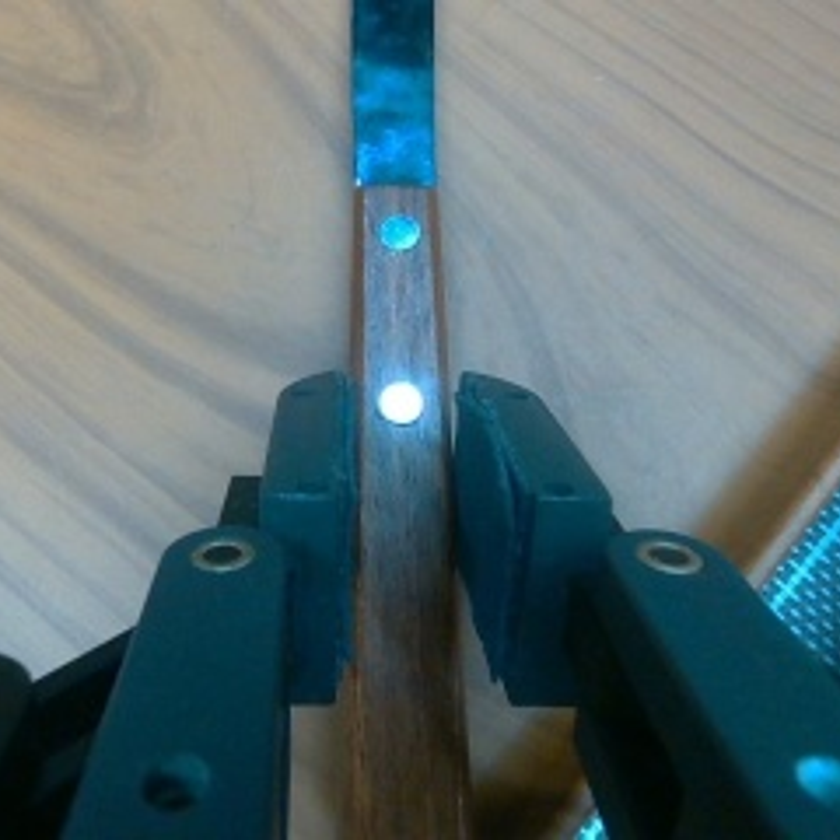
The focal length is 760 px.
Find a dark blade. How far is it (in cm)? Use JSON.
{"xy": [397, 96], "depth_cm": 11.6}
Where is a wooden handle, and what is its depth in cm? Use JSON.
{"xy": [407, 733], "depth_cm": 7.9}
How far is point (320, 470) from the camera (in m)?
0.077
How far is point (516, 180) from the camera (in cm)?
12.7
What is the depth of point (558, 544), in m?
0.073
